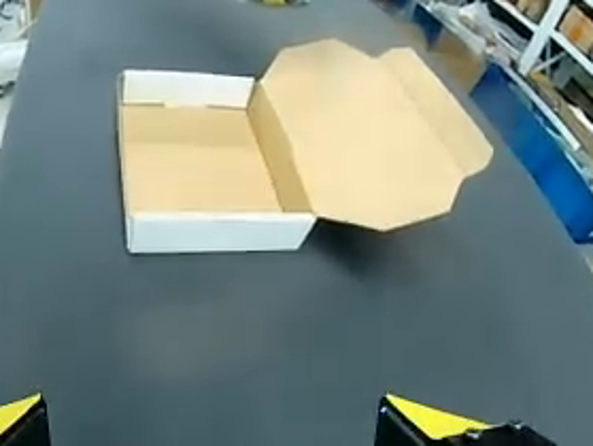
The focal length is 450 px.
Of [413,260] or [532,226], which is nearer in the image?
[413,260]

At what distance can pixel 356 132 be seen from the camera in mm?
388

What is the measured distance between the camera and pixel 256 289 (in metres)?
0.335

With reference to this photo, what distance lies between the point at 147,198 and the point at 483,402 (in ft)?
1.091

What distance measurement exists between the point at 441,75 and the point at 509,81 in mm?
2104

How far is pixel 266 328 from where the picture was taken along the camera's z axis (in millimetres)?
316

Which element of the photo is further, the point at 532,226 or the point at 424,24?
the point at 424,24

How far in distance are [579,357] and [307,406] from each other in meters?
0.334

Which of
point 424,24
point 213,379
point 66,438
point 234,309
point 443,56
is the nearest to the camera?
point 66,438

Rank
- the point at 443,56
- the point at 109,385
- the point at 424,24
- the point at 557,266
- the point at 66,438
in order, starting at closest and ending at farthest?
the point at 66,438, the point at 109,385, the point at 557,266, the point at 443,56, the point at 424,24

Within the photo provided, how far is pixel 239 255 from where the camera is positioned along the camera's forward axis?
0.350 metres

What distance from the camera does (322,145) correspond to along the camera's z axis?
0.382 meters

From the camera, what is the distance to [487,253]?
46.1 centimetres

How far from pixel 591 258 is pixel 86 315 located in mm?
2459

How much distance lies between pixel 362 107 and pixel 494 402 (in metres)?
0.285

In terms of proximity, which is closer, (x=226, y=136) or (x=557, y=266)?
(x=226, y=136)

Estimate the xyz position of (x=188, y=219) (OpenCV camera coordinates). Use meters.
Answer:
(-0.078, -0.003, 0.318)

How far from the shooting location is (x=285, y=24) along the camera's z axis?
700 millimetres

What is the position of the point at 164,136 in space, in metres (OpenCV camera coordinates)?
(-0.126, -0.085, 0.419)

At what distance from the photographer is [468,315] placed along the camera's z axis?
1.286ft

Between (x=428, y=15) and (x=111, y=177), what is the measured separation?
2977 millimetres

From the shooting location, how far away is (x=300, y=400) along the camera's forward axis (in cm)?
28.7

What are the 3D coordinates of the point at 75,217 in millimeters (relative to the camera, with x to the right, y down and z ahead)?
(-172, -6, 322)
